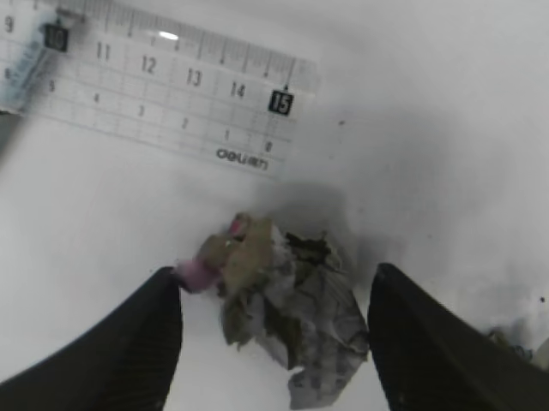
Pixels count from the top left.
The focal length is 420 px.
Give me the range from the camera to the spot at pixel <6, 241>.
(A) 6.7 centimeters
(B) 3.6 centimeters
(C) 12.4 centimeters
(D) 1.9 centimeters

C

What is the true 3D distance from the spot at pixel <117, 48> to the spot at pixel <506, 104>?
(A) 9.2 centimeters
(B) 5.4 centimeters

A

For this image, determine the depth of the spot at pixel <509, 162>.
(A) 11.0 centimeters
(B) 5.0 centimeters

A

